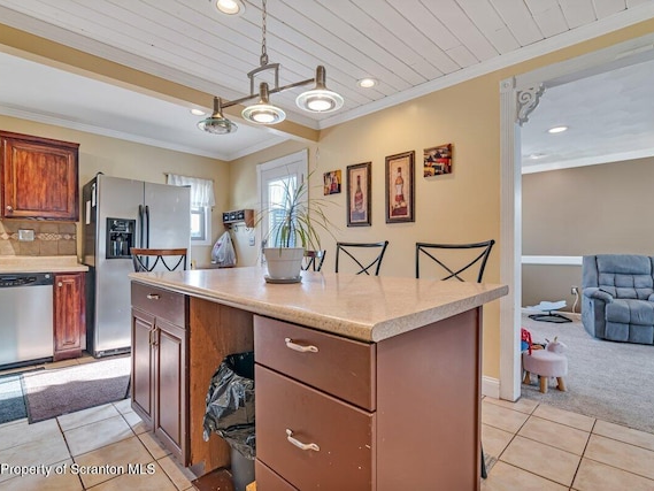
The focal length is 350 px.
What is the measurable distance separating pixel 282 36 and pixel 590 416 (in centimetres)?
311

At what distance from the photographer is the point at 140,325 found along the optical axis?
1.90 m

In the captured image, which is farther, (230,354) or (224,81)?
(224,81)

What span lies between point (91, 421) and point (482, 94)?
347 centimetres

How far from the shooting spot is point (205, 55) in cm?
246

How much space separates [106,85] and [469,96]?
9.74 ft

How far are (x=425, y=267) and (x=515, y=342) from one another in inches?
33.2

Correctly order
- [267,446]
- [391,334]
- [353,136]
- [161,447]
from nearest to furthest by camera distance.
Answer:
[391,334] → [267,446] → [161,447] → [353,136]

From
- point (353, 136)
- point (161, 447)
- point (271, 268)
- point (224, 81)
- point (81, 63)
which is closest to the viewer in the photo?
point (271, 268)

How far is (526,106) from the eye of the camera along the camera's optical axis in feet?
7.97

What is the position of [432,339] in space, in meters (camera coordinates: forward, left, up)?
(1.00, -0.30, -0.27)

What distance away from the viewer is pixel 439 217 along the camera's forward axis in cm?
286

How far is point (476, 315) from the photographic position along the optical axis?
1.22 meters

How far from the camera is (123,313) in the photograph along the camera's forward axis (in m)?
3.50

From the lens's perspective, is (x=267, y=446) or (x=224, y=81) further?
(x=224, y=81)

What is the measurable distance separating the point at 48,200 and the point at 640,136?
672 centimetres

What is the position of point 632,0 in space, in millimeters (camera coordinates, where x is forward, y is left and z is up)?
(1929, -1666, 1335)

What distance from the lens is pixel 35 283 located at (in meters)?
3.12

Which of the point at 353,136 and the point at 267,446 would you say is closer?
the point at 267,446

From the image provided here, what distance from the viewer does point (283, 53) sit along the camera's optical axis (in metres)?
2.43

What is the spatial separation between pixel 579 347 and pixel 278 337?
406 centimetres

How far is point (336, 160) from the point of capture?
12.0ft

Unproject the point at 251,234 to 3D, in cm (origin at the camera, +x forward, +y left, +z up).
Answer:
(480, 105, 16)
